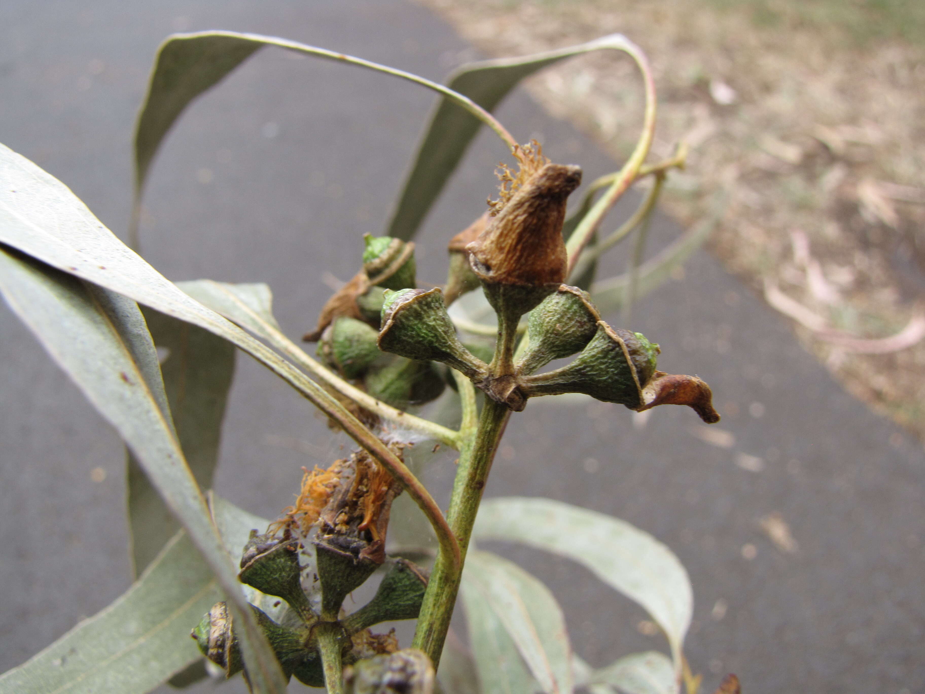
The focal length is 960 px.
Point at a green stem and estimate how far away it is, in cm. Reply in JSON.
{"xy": [460, 527], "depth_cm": 10.4}
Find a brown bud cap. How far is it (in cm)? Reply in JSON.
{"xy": [528, 232], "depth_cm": 9.1}
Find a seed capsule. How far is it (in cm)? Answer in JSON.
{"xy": [603, 369], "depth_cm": 9.3}
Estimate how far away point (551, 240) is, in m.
0.092
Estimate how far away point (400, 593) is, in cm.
10.5
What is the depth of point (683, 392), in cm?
9.5
